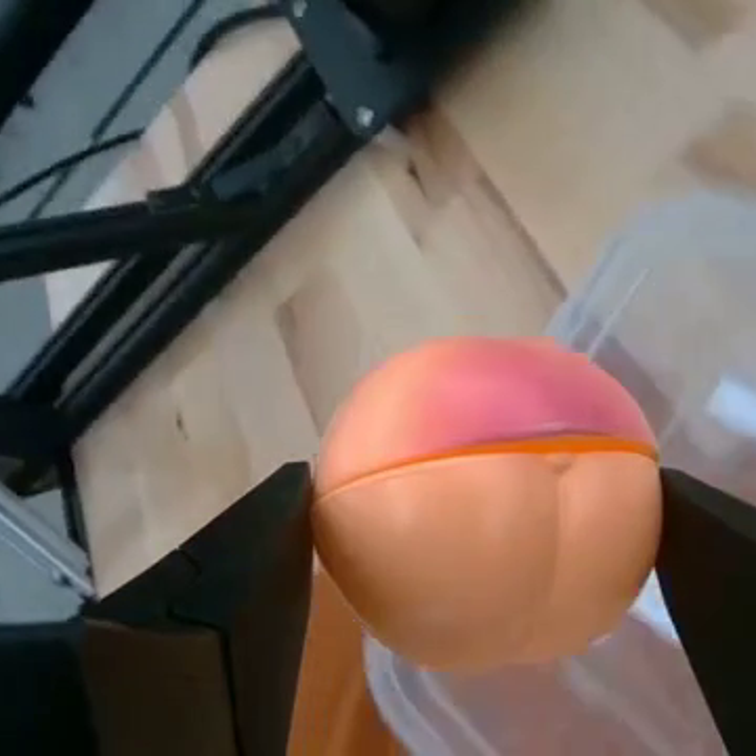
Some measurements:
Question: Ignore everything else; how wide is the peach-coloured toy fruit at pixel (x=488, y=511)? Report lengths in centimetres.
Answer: Probably around 4.7 centimetres.

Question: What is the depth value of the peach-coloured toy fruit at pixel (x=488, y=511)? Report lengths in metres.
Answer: About 0.084 metres from the camera.

